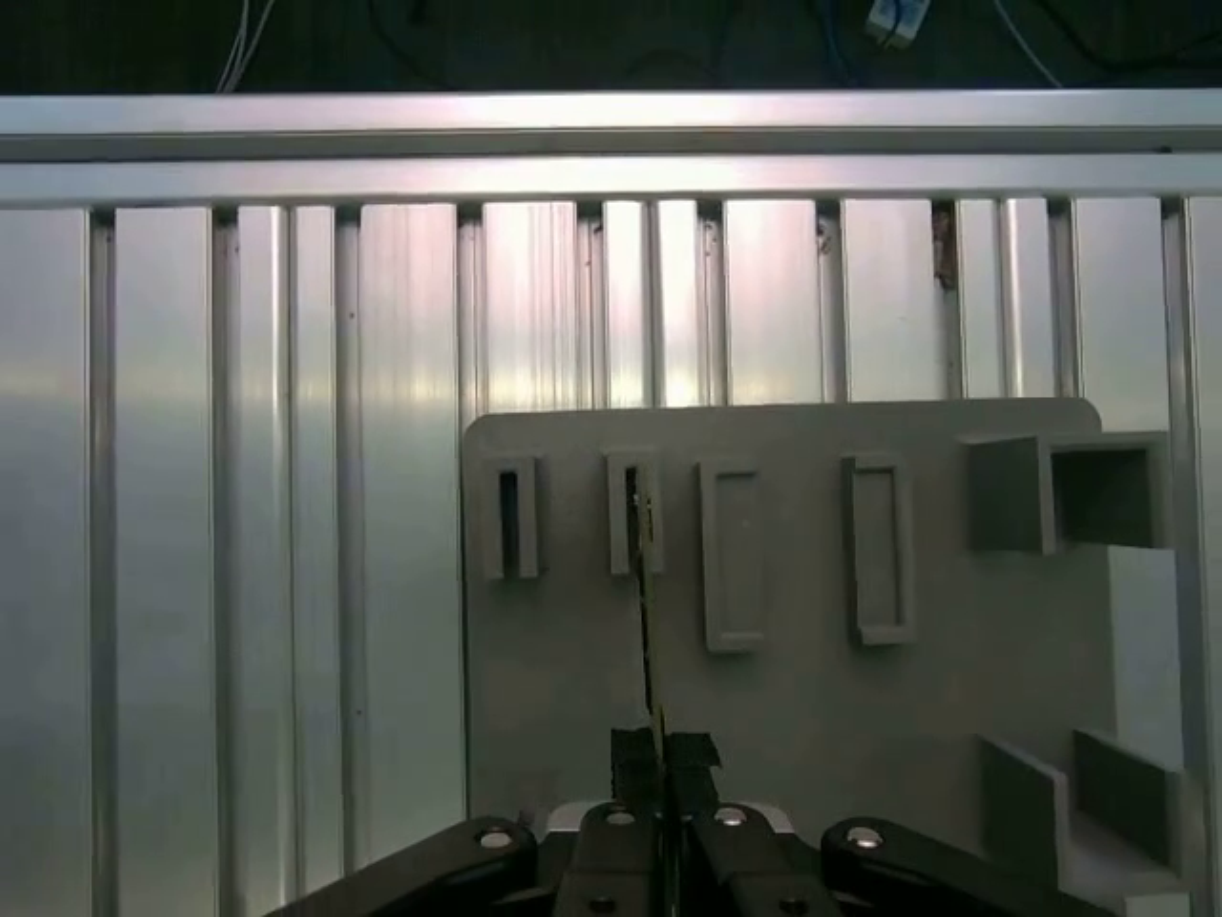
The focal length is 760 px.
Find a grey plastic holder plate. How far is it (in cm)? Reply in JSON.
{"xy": [842, 640], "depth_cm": 23.8}
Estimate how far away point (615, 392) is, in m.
0.247
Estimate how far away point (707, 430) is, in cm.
23.9
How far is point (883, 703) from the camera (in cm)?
23.8
